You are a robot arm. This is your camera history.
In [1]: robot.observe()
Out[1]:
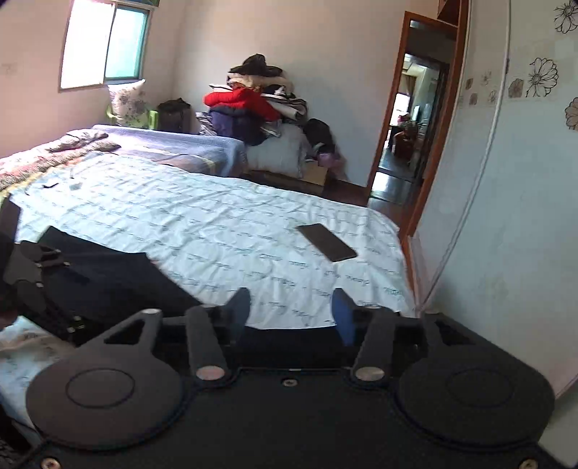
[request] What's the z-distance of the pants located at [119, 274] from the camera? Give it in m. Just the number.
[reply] 0.41
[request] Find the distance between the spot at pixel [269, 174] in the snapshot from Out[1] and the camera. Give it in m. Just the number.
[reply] 2.37
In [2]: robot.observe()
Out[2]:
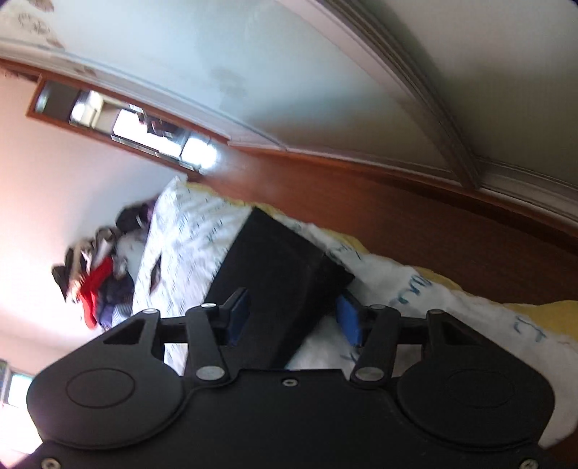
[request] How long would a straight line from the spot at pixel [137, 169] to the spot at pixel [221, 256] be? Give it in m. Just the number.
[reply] 2.57
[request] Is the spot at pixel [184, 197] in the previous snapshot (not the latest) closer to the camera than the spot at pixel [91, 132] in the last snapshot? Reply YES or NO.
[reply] YES
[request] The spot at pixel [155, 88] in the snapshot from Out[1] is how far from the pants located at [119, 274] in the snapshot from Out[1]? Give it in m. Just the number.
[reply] 3.14
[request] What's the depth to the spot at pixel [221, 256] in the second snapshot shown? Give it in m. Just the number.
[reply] 0.26
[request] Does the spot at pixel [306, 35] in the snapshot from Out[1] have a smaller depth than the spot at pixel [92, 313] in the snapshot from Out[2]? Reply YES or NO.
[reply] NO
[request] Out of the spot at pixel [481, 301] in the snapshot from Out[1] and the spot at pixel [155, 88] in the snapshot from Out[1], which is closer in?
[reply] spot at pixel [481, 301] in the snapshot from Out[1]
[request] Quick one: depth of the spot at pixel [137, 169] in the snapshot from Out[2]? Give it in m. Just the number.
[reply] 2.29
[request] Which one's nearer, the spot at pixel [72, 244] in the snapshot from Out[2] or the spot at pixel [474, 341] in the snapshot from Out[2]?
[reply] spot at pixel [474, 341] in the snapshot from Out[2]
